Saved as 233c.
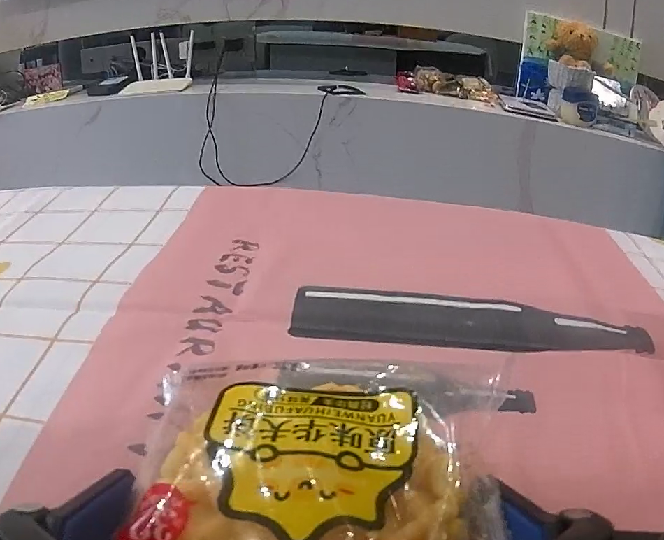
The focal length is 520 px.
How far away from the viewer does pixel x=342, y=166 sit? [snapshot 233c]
1.35 meters
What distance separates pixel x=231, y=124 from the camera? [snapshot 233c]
1.32 meters
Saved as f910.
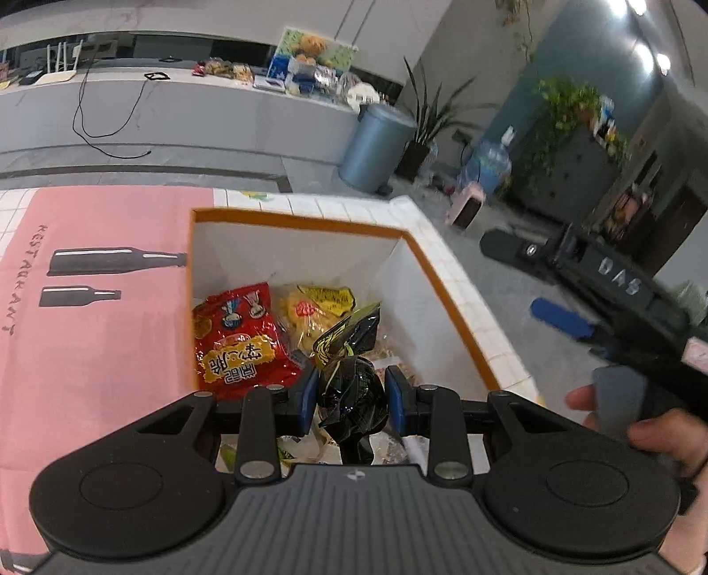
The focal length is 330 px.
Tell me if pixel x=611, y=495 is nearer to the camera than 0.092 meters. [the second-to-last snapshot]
no
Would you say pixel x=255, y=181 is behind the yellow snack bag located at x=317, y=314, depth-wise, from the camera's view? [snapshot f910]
yes
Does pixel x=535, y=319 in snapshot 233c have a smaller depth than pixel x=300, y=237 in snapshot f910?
yes
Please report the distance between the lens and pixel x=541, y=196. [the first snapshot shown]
1.33 meters
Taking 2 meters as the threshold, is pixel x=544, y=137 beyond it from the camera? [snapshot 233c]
no
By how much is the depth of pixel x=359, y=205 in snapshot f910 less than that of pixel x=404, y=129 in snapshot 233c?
0.73 meters
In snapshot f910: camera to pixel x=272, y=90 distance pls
1.18 meters
